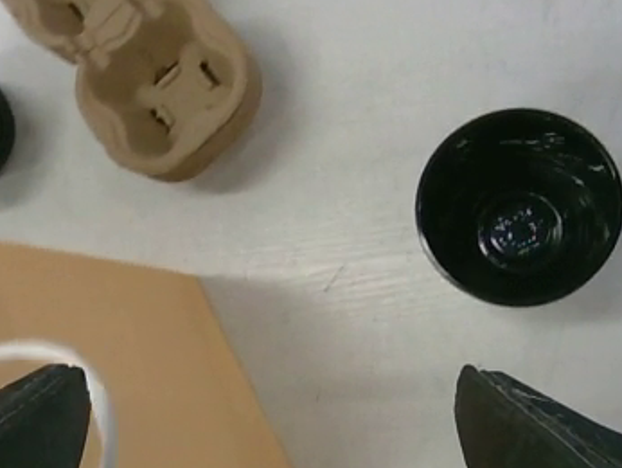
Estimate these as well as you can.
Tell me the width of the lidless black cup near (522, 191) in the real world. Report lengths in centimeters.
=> 8.7
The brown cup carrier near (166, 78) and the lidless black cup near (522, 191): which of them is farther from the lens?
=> brown cup carrier
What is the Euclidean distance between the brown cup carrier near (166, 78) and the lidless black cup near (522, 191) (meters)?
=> 0.249
